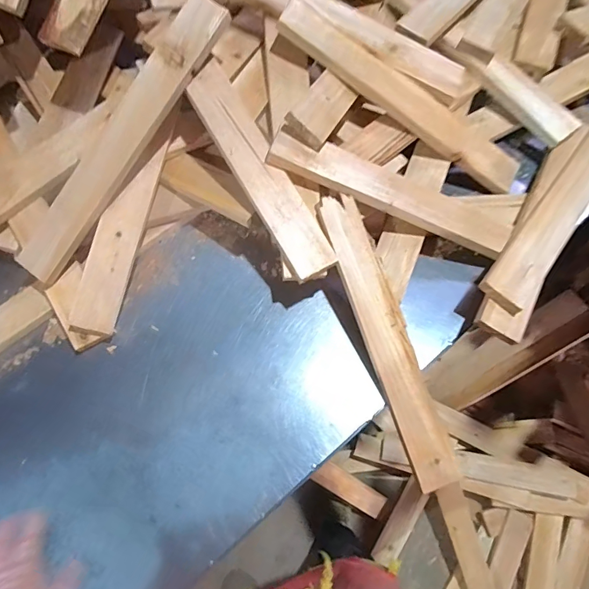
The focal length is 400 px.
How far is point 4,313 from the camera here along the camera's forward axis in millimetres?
685

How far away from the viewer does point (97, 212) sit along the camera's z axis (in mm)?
660

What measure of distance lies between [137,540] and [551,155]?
3.123 feet

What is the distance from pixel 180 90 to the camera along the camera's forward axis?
65.3cm

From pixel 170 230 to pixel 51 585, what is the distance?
55.5 cm

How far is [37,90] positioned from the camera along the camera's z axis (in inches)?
31.68

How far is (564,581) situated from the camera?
112.2 centimetres

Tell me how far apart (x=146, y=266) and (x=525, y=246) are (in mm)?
634

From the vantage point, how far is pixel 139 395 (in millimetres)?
642

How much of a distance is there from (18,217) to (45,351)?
0.779 ft

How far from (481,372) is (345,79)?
93.7 centimetres

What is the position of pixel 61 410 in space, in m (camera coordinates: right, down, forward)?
(-0.382, 0.192, 0.635)

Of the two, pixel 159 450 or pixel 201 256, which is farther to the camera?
pixel 201 256

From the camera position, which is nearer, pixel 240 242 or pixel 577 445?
pixel 240 242

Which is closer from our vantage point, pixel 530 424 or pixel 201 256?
pixel 201 256

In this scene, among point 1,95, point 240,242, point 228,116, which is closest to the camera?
point 228,116

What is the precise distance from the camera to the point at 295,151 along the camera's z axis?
64.7 cm

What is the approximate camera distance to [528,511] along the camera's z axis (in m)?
1.165

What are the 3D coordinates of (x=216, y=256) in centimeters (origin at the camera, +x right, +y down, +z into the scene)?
(-14.4, -6.6, 74.0)

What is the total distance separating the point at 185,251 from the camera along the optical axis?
2.436 feet

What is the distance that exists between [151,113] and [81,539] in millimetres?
650

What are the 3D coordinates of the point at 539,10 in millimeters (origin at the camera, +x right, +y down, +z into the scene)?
(486, -560, 875)

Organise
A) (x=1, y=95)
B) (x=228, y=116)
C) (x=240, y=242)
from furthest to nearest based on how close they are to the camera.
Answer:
(x=1, y=95)
(x=240, y=242)
(x=228, y=116)
